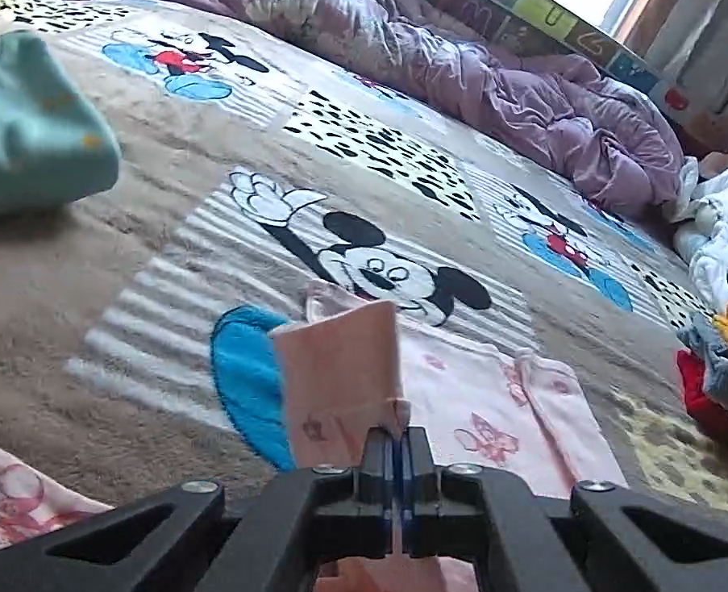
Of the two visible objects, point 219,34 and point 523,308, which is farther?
point 219,34

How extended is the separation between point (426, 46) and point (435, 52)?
1.12 inches

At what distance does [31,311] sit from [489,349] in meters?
0.322

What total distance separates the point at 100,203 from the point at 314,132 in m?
0.406

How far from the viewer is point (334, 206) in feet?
1.882

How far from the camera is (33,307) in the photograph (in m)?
0.268

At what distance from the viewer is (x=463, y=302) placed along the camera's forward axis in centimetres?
51.1

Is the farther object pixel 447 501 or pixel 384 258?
pixel 384 258

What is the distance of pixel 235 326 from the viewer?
337 mm

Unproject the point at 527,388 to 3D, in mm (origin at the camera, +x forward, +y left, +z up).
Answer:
(424, -118, -67)

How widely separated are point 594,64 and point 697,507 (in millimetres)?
1539

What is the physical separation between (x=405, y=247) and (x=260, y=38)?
2.508ft

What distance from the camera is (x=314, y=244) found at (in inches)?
18.96

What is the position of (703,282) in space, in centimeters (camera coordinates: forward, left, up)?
(113.3, -71.3, 3.0)

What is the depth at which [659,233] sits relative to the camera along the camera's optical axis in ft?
4.683

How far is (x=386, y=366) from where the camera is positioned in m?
0.150

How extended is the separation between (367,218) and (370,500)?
0.494 metres

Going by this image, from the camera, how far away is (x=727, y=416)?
0.527m

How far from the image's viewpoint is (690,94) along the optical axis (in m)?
1.633

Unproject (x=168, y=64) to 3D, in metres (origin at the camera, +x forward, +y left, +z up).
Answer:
(0.719, 0.257, 0.301)

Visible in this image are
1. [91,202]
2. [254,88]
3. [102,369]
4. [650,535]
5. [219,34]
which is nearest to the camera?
[650,535]

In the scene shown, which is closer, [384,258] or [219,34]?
[384,258]

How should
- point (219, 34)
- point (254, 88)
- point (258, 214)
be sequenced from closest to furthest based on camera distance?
point (258, 214), point (254, 88), point (219, 34)
